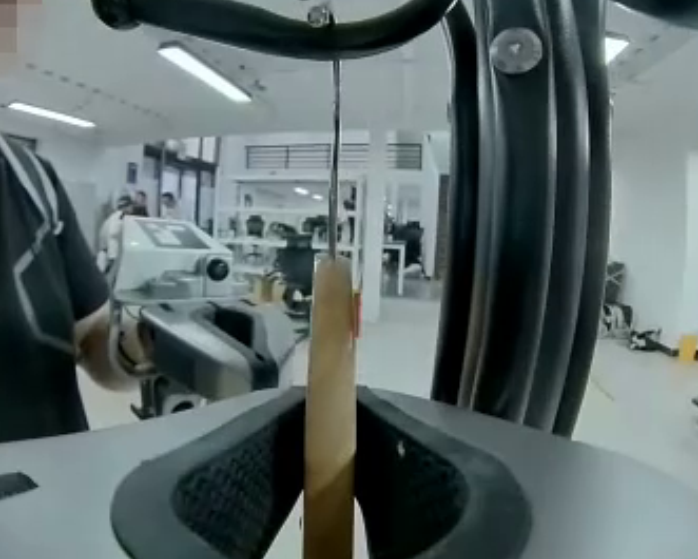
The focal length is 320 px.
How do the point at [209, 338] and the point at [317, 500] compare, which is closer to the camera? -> It's the point at [317, 500].
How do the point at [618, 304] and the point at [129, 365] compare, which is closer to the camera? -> It's the point at [129, 365].
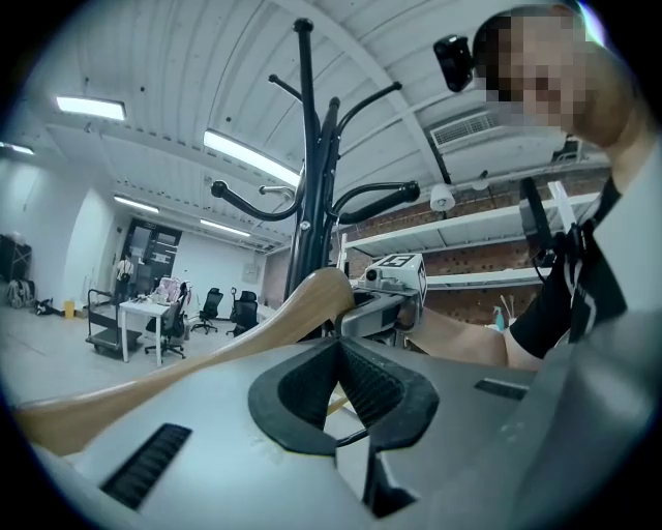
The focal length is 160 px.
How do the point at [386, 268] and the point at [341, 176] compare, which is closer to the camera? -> It's the point at [386, 268].
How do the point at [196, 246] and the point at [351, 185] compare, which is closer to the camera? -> It's the point at [351, 185].
